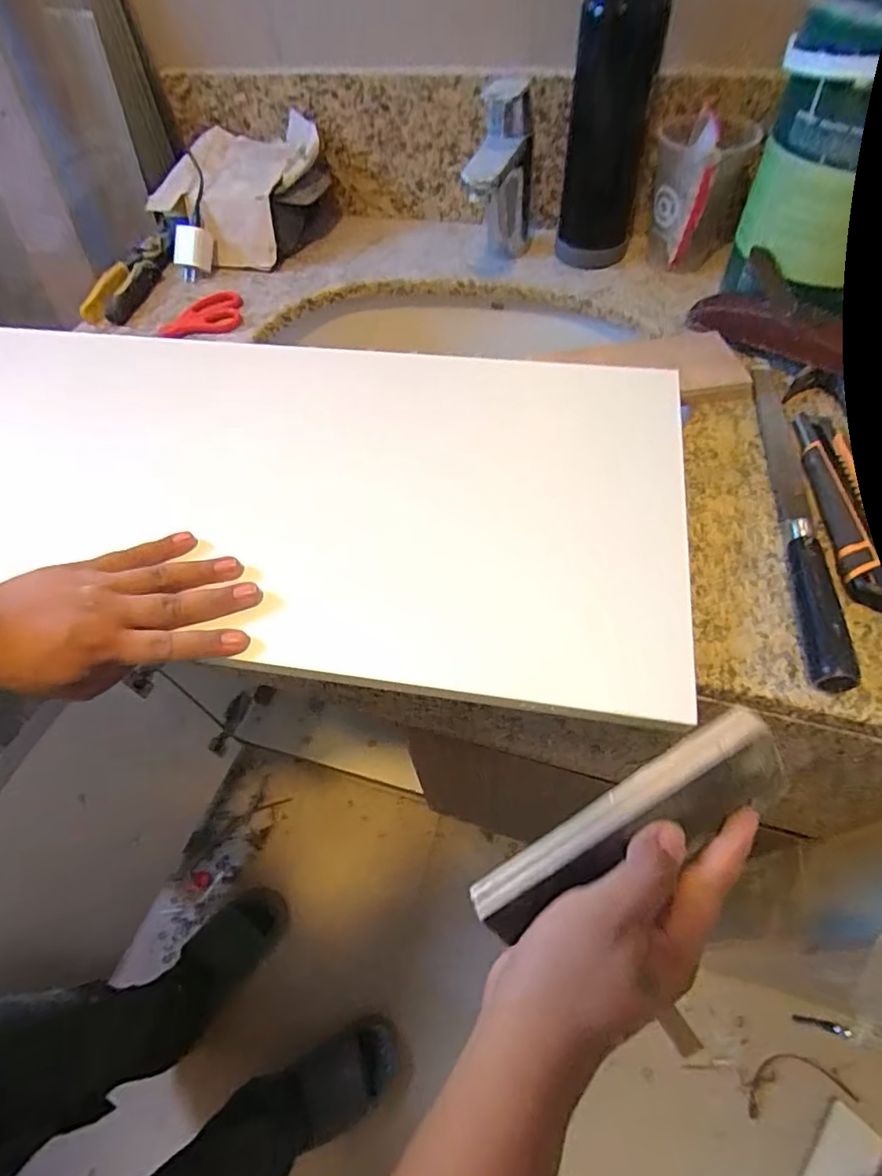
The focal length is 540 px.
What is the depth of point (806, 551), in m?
0.40
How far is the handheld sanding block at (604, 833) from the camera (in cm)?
28.7
